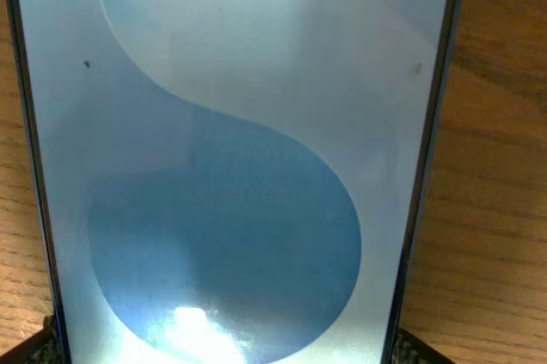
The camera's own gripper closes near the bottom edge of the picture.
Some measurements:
Prompt: gripper-frame offset to the phone @ (232, 115)?
Response: The move that takes the tool tip to the phone @ (232, 115), in its own frame, is 0 cm to the right, 6 cm up and 0 cm back.

